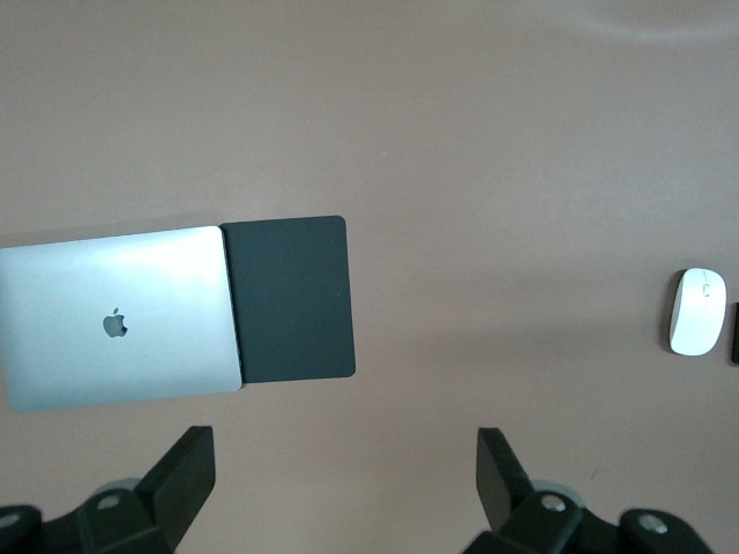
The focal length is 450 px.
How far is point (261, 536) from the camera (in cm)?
60.6
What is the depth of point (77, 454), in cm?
59.2
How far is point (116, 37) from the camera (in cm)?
54.5
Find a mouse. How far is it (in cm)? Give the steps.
Position in the image: (701, 313)
Endpoints: (691, 355), (705, 269)
Span in pixels = sqrt((705 - 691)^2 + (355 - 269)^2) = 87 px
True span: about 11.2 cm
Depth = focal length * true span / span in pixels = 450 * 11.2 / 87 = 57.9 cm
